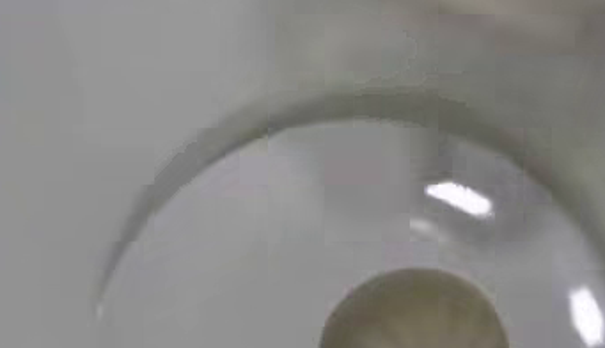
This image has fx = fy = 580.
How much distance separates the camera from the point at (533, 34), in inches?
13.7 in.
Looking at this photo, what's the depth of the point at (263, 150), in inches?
12.6 in.
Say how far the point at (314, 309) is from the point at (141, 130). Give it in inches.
5.6 in.
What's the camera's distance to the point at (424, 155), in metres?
0.320 m.
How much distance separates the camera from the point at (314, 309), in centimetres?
34.0 cm.
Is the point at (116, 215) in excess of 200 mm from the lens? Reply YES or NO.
YES.
